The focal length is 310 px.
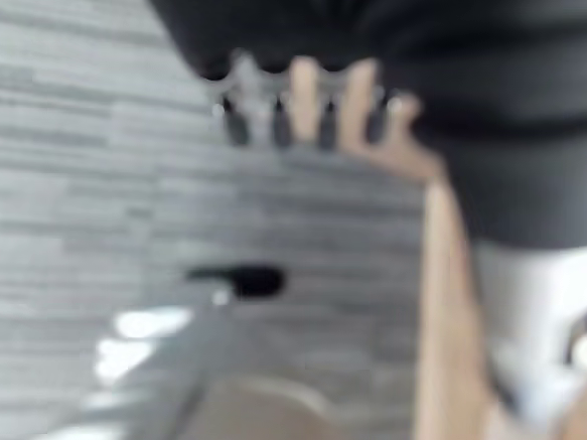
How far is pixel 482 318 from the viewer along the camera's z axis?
0.145 metres

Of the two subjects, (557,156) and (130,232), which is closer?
(557,156)

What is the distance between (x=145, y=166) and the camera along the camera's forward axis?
53.4cm

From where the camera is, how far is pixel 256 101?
0.573 metres

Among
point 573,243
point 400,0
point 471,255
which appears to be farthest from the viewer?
point 471,255

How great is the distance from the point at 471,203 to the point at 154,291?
1.682ft

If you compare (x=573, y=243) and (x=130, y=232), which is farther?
(x=130, y=232)

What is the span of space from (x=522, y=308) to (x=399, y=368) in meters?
0.547

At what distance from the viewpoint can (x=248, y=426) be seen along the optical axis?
194 millimetres

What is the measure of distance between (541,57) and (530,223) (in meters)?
0.050

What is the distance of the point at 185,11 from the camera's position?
11.3cm

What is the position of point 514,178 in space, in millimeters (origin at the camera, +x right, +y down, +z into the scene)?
(62, -12, 87)

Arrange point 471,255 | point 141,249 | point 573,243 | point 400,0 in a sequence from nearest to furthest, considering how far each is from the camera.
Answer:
point 400,0 < point 573,243 < point 471,255 < point 141,249

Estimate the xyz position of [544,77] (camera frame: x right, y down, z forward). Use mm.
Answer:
(55, -31, 69)

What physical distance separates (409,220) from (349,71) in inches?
20.56

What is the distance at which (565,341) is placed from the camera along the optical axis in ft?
0.454

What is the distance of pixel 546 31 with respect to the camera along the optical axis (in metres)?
0.064

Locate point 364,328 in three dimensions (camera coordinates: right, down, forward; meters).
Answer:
(0.137, 0.209, 0.584)

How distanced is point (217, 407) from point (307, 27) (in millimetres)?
223

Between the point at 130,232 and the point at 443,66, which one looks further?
the point at 130,232

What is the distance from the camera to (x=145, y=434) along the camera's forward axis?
18.0cm

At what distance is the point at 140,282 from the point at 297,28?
0.500 m

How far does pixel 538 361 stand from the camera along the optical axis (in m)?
0.139
